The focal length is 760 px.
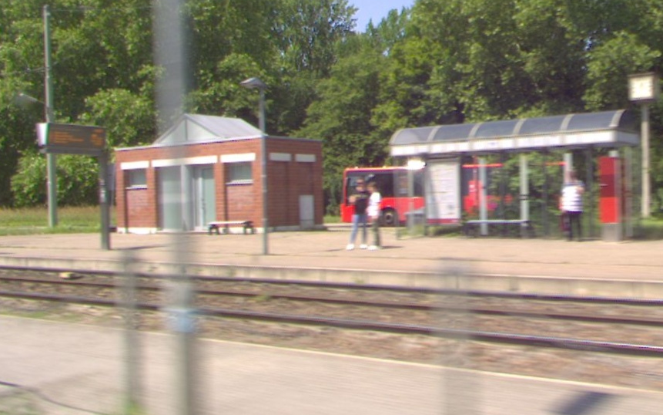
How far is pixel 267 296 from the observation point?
465 inches

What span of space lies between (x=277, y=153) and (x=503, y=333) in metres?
20.2

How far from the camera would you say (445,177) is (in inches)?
854

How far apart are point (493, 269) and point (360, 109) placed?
45.5m

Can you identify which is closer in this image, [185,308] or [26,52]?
[185,308]

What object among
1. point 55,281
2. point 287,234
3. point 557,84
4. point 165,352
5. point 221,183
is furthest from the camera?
point 557,84

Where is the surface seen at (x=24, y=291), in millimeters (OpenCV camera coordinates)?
(-5372, 1453, 15026)

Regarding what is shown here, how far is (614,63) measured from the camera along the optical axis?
141 feet

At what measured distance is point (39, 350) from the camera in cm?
698

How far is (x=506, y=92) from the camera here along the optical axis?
159ft

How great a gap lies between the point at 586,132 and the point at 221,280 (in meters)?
8.77

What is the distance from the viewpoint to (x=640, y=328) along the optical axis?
782cm

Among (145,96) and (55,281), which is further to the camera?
(145,96)

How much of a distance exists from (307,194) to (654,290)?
20.1 m

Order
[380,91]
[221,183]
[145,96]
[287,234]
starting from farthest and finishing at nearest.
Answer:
[145,96], [380,91], [221,183], [287,234]

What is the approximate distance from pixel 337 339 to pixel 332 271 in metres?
5.51

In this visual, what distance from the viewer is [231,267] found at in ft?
51.4

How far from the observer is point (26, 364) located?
6.45 metres

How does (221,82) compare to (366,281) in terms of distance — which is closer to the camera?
(366,281)

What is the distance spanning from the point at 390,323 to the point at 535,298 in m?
2.41

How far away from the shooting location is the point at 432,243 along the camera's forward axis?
19.9 m

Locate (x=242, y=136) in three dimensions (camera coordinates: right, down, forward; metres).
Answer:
(-3.22, -2.60, 29.96)

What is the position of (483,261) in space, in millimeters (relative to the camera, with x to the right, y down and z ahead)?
(3033, 1039, 14889)
